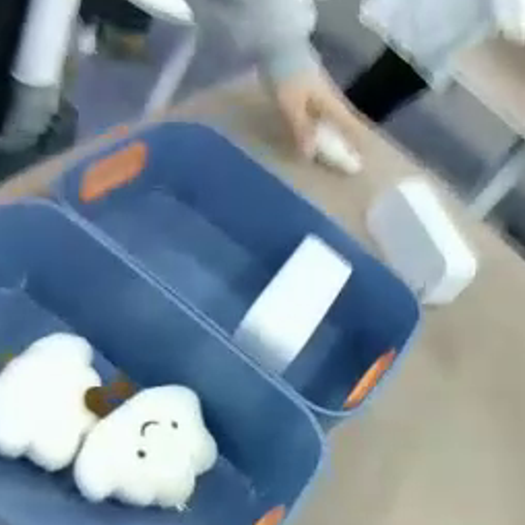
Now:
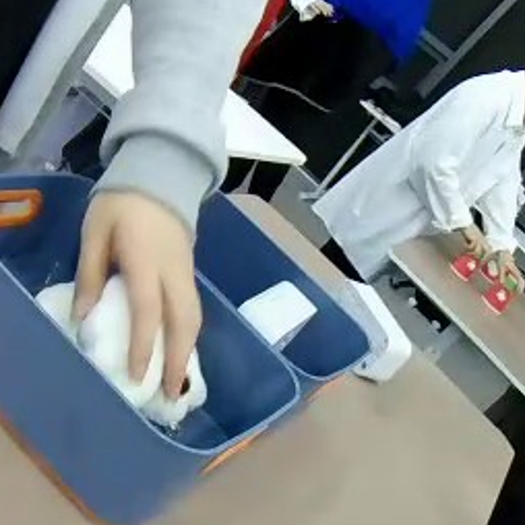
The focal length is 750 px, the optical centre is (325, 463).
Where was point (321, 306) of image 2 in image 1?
[355, 262]
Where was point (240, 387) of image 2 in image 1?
[257, 432]
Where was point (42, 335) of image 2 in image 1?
out of view
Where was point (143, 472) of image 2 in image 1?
out of view
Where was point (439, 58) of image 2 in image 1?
out of view
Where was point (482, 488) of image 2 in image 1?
out of view
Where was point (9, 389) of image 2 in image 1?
out of view
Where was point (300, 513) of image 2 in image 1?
out of view
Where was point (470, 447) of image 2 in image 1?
out of view
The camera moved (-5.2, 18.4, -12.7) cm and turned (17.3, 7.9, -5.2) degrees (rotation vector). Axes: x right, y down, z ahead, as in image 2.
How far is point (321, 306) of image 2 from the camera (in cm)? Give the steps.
Match in image 1: (355, 262)
Lens distortion: too large to triangulate
Estimated depth ≈ 78.7 cm
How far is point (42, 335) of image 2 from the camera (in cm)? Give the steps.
Match in image 1: out of view, so can't triangulate
Estimated depth ≈ 43.6 cm
